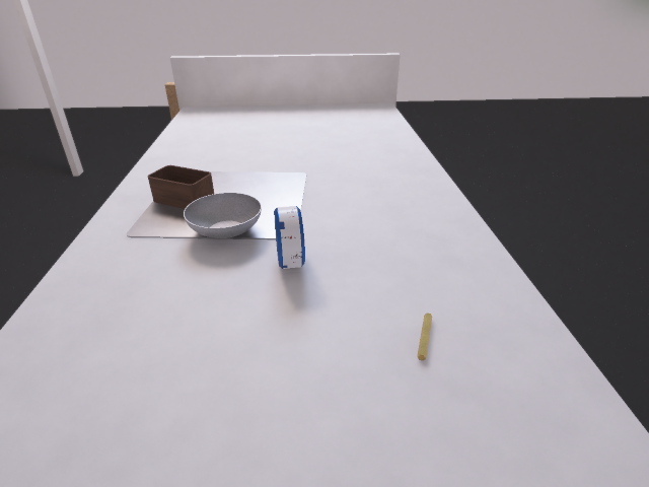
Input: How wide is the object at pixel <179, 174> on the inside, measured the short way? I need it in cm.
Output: 5.5
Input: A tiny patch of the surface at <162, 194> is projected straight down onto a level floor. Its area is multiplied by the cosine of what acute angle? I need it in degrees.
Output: 90
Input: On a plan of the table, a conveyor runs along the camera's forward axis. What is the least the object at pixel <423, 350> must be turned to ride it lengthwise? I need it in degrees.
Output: 18
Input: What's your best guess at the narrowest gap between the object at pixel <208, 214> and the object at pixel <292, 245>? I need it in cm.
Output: 4.1
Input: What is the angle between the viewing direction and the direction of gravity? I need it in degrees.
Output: 58
